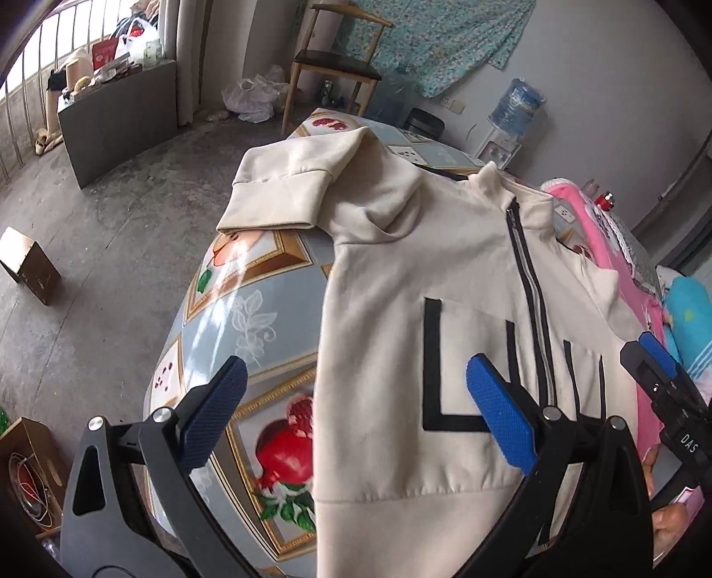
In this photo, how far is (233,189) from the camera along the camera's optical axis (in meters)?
0.282

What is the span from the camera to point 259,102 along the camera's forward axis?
1.162 m

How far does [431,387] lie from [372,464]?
83 millimetres

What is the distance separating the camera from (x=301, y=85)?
1.352m

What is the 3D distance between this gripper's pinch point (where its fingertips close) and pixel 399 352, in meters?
0.095

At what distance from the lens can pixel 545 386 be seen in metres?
0.241

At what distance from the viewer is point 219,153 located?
0.995 m

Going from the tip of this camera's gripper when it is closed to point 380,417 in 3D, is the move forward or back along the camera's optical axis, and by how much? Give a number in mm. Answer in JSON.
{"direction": "forward", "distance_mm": 47}

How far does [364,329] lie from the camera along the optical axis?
21.5cm

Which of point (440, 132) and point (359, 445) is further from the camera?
point (440, 132)

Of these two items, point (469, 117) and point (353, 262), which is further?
point (469, 117)

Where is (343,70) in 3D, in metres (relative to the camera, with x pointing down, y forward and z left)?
(-0.940, 0.940, 0.059)

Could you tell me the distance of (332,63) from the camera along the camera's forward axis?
3.089ft

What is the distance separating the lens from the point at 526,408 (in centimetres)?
6.8

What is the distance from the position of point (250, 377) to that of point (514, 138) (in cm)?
199.1

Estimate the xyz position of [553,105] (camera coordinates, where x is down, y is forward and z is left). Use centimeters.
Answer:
(-127.8, 126.3, -141.4)

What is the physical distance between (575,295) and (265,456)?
50.1 centimetres

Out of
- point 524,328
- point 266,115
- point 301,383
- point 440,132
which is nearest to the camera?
point 301,383

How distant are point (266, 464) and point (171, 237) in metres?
0.834

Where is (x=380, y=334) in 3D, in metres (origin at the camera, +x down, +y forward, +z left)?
(0.042, 0.219, -0.019)

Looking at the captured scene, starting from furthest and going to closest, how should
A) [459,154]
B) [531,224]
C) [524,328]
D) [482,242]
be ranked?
[459,154] > [531,224] > [482,242] > [524,328]

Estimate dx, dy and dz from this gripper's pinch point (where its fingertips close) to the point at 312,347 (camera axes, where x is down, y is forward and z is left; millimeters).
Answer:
(15, 76, 34)

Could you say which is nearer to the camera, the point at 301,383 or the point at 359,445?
the point at 359,445

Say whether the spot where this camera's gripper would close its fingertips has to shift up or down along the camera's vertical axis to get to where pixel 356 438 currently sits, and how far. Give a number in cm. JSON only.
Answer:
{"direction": "down", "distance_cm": 6.9}

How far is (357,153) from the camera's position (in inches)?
13.01

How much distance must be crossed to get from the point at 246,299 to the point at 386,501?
189 mm

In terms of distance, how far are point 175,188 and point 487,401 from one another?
3.674 feet
